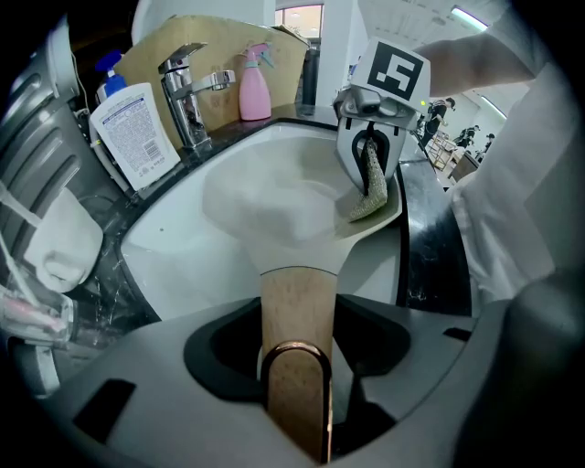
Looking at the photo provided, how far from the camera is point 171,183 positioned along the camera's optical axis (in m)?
0.16

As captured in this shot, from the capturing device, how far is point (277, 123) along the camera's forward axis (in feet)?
1.05

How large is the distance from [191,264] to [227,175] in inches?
6.51

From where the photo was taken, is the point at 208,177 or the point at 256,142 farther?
the point at 256,142

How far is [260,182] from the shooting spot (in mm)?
288

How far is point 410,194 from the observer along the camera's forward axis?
0.16m

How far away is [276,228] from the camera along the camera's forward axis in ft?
0.79

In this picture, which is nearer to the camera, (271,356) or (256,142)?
(271,356)

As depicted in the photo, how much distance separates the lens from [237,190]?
243 mm

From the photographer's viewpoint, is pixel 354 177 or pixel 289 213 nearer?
pixel 354 177

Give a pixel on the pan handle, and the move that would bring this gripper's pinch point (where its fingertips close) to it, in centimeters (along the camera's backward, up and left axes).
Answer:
(297, 311), offset (3.3, 0.5, 0.5)

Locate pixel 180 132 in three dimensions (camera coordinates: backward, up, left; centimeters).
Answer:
(-18.7, 18.9, 21.6)

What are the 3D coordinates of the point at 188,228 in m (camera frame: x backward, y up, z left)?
(-0.201, 0.004, 0.177)

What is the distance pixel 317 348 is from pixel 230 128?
410 millimetres

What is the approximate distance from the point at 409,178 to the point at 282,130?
1.027 ft

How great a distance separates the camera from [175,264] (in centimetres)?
15.9

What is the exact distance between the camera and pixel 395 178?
171mm

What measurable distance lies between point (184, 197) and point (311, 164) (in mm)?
266
